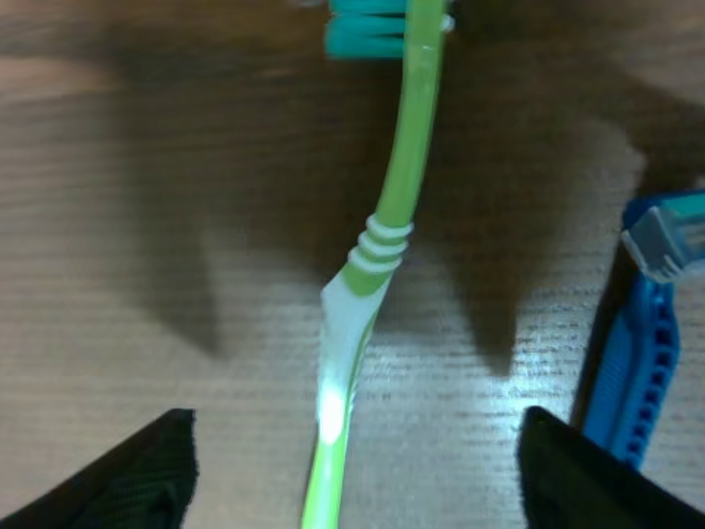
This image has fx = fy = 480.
**Question:** Camera distance of the razor at (x=638, y=353)? Use mm. Roughly is fine. Reply in plain English.
**Answer:** The depth is 94 mm.

**Question:** Find the distance between the spot at (x=604, y=99) and the camera. Use mm. Roughly is fine. Reply in plain English.
**Answer:** Around 77 mm.

**Question:** What distance separates the toothbrush handle at (x=381, y=250) from the camera? Use mm. Roughly is fine. Reply in plain English.
**Answer:** Its depth is about 86 mm.

**Question:** Range to the spot at (x=486, y=34)? Use mm. Roughly is fine. Reply in plain English.
**Answer:** Somewhere near 75 mm.

**Question:** Tell me the distance between the camera and the spot at (x=150, y=234). Use mm. Roughly is fine. Reply in plain English.
**Answer:** Close to 95 mm.

**Question:** depth from camera for the spot at (x=9, y=259)
Use mm. Roughly is fine. Reply in plain English.
**Answer:** Close to 101 mm.

